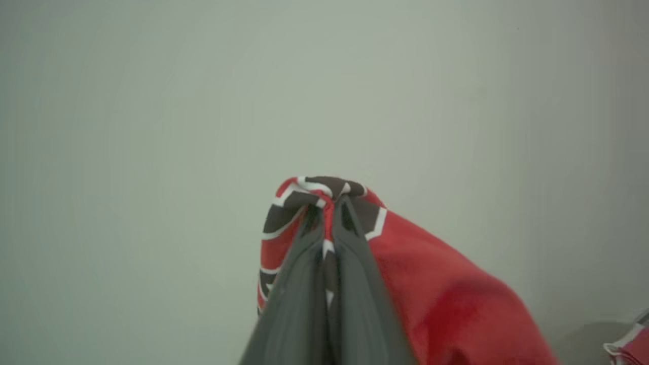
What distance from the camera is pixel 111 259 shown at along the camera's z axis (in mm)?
331

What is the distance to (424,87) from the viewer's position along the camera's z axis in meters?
0.535

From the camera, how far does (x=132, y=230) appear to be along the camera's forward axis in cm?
33.8

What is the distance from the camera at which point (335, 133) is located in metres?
0.478

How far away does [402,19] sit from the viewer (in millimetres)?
501

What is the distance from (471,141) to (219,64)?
0.578 m

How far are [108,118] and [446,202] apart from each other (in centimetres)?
68.1

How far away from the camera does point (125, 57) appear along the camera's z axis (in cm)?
36.0

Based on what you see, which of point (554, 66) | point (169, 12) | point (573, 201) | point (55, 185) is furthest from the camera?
point (573, 201)

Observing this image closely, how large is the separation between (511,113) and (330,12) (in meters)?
0.518

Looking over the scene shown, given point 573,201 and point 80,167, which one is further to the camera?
point 573,201

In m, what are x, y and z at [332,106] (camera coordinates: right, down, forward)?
(0.017, -0.171, 0.471)

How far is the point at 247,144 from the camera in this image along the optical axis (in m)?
0.424

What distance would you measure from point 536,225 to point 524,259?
112mm

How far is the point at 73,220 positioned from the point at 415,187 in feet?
2.014

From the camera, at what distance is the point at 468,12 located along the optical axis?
542 mm

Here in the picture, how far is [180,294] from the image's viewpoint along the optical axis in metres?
0.355

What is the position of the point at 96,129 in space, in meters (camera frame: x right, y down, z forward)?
(-0.344, -0.098, 0.351)

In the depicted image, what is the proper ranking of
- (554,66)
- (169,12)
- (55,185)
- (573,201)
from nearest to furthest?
(55,185) → (169,12) → (554,66) → (573,201)

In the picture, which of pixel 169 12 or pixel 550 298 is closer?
pixel 169 12

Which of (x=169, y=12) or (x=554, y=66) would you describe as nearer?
(x=169, y=12)

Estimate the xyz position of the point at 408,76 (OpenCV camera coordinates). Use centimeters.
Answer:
(18.3, -25.4, 52.0)

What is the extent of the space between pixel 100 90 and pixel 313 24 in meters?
0.370
